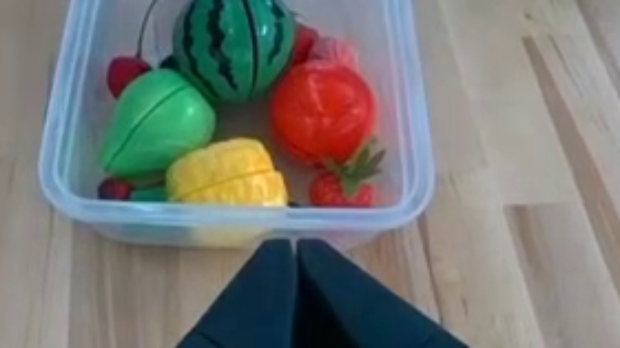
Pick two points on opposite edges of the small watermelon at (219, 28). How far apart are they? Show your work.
Actual span ≈ 6.3 cm
Edge pixels: (188, 2), (277, 78)
Span in pixels = √((277 − 188)² + (78 − 2)²) = 117 px
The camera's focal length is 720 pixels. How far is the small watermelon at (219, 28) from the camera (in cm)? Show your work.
Distance from the camera = focal length × actual span / span in pixels = 720 × 6.3 / 117 = 38.8 cm
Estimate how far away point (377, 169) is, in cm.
36.2
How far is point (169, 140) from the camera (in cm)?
34.4
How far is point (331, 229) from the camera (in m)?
0.317
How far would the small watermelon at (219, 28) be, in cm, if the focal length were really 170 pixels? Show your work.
Distance from the camera = focal length × actual span / span in pixels = 170 × 6.3 / 117 = 9.2 cm
